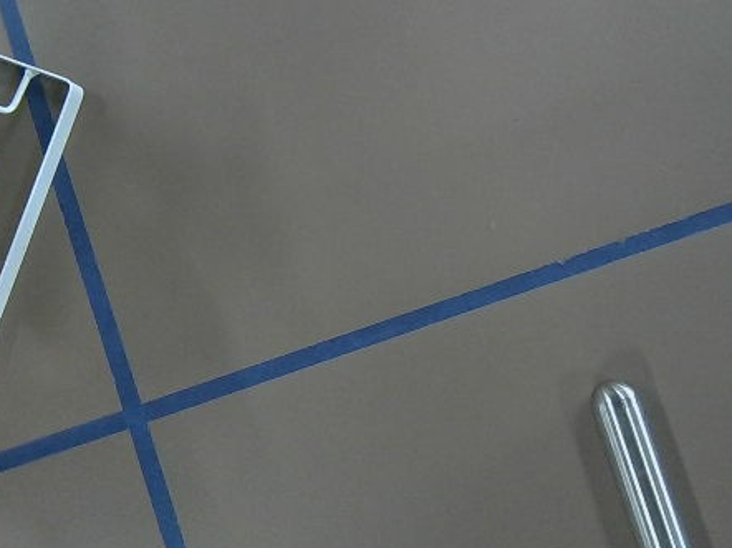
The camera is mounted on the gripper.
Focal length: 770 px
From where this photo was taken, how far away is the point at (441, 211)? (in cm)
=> 40.0 centimeters
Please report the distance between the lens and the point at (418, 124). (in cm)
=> 40.1 centimeters
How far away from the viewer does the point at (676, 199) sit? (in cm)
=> 39.3 centimeters
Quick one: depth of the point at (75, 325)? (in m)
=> 0.410 meters
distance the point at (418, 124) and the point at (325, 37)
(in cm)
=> 6.8 centimeters
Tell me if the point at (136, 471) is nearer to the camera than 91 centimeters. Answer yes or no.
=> yes
